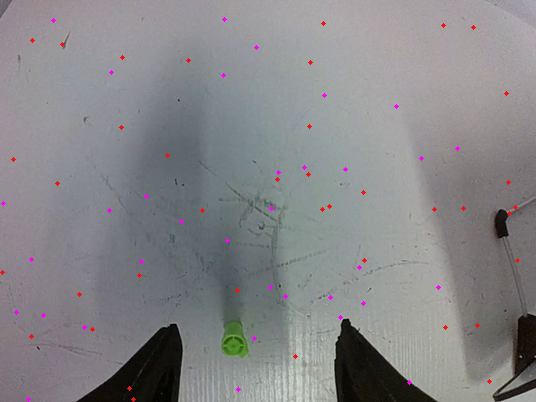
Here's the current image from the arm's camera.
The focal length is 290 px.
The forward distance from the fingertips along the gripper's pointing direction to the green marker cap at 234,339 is 1 in.
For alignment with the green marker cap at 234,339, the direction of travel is left.
